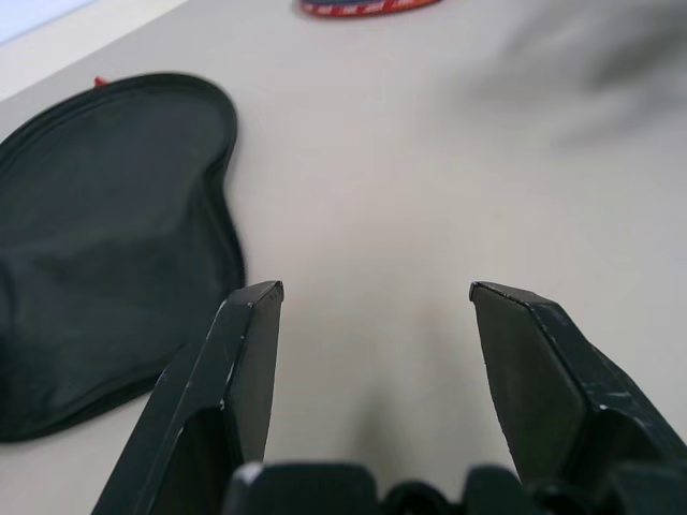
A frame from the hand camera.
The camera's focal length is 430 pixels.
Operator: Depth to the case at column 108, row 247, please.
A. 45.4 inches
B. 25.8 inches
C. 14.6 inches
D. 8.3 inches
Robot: D
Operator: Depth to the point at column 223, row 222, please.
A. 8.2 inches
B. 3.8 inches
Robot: A
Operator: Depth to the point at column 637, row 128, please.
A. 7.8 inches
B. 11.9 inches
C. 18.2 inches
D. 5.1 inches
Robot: A
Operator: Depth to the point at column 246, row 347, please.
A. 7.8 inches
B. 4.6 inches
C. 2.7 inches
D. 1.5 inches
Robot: C
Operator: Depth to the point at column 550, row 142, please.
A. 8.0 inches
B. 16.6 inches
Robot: A
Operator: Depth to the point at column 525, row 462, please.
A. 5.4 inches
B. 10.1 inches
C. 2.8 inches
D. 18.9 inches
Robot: C
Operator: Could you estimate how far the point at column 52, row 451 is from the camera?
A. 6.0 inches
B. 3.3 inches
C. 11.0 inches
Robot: A
